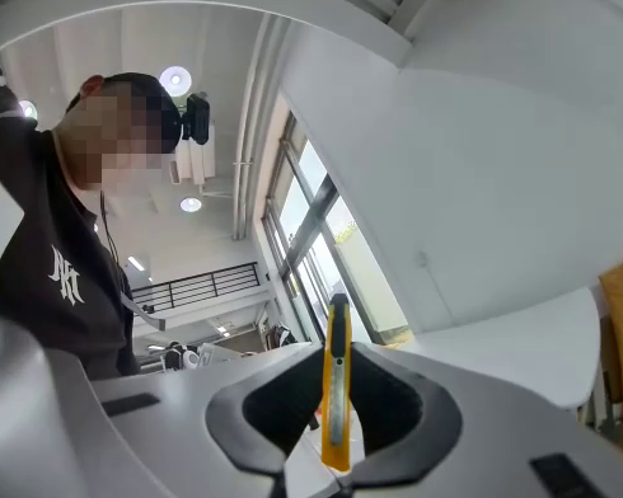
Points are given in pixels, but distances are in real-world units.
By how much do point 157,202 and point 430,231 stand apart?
6.623 meters

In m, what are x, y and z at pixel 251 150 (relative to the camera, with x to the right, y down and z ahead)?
(-1.266, -2.001, 3.618)

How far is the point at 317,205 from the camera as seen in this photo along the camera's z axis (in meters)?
2.640

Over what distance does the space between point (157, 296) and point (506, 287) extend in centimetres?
671.5

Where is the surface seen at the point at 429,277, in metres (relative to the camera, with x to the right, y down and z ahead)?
(0.801, 0.200, 1.159)

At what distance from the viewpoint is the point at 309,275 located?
341.4cm

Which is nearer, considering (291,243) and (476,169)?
(476,169)

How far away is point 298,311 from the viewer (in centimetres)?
452.3

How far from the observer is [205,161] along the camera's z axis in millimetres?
3779

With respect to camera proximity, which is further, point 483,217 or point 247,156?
point 247,156

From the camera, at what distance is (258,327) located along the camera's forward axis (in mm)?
6650

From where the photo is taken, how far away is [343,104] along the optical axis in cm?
148.4

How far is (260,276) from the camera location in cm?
569.9

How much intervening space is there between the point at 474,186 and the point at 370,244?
3.006 ft

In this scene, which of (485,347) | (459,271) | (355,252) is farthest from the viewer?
(355,252)

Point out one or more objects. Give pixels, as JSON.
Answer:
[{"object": "yellow utility knife", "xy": [336, 380]}]

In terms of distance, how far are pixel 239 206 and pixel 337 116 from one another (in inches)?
156.36

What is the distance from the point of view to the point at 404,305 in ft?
4.468
